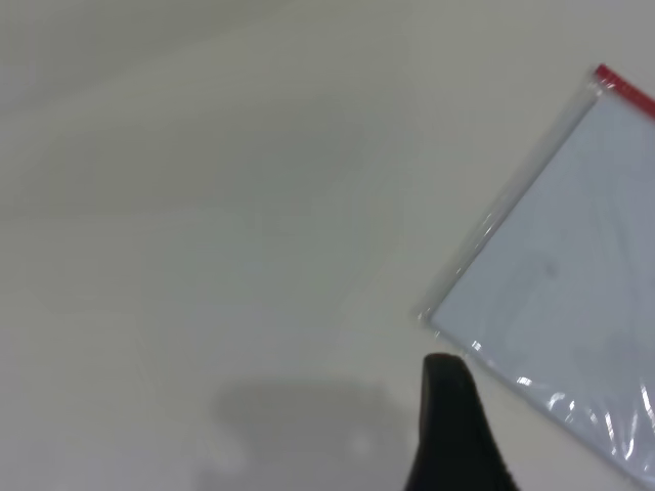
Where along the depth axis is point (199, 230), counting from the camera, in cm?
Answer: around 44.5 cm
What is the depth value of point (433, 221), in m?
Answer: around 0.448 m
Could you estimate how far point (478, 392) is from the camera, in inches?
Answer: around 16.5 in
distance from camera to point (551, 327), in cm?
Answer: around 42.7 cm
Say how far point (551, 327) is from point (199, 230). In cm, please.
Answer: around 25.3 cm
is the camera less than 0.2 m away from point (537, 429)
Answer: no
